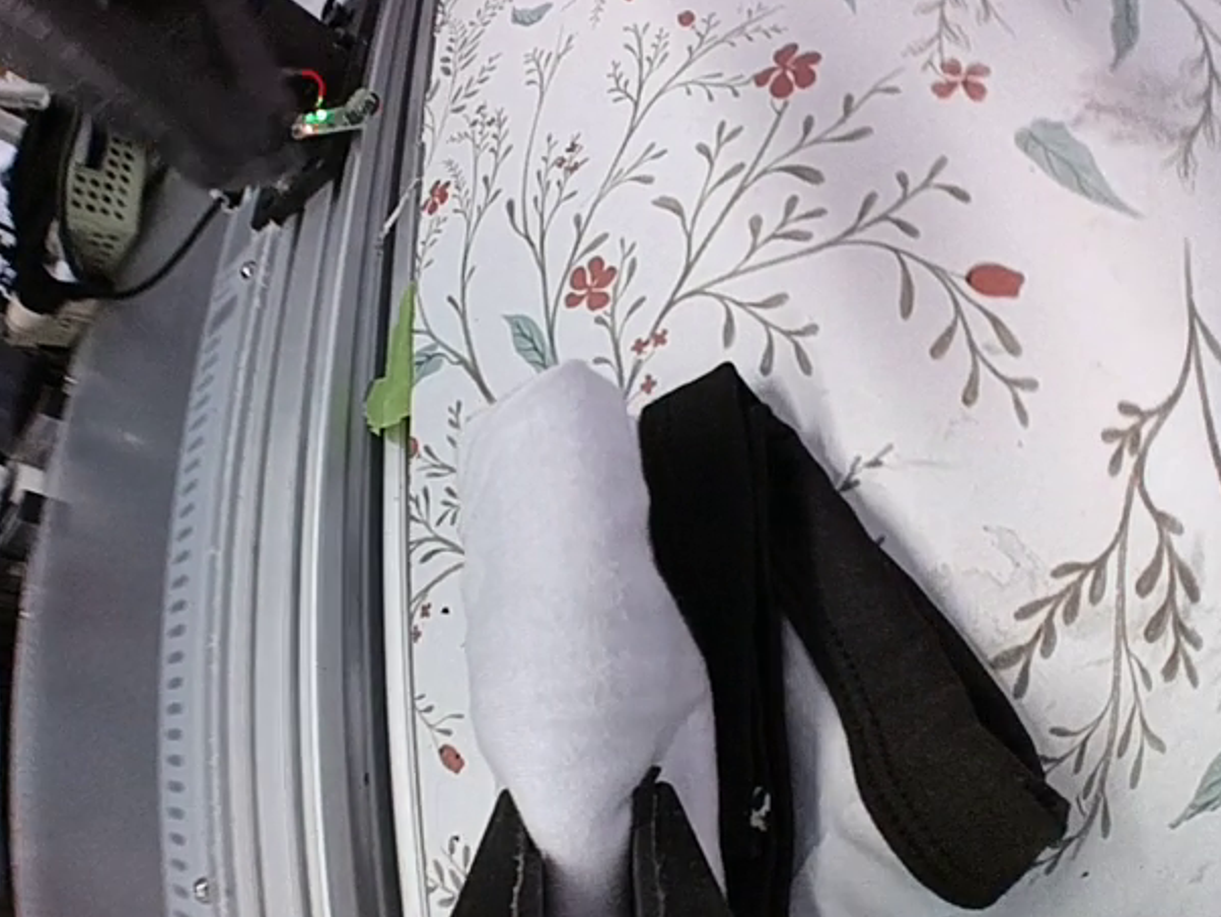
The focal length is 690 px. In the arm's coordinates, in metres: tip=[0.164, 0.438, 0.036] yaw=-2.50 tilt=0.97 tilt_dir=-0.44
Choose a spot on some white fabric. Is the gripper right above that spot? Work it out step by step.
White fabric: pixel (589, 686)
Where the gripper would land: (591, 814)
Offset right in the picture ≈ 0.012 m
Offset up in the picture ≈ 0.019 m
Picture right, in the arm's axes = (cos(yaw), sin(yaw)) = (cos(-2.50), sin(-2.50)) = (-0.801, -0.598)
Picture up, in the arm's axes = (-sin(yaw), cos(yaw)) = (0.598, -0.801)
Move = offset right × picture right + offset up × picture up = 0.012 × (-0.801, -0.598) + 0.019 × (0.598, -0.801) = (0.002, -0.022) m
Goal = tip + move = (0.164, 0.438) + (0.002, -0.022) = (0.166, 0.416) m
Distance to move = √(0.002² + (-0.022)²) = 0.022 m
Lined up (within 0.02 m)? 0.022 ≥ 0.02, so no
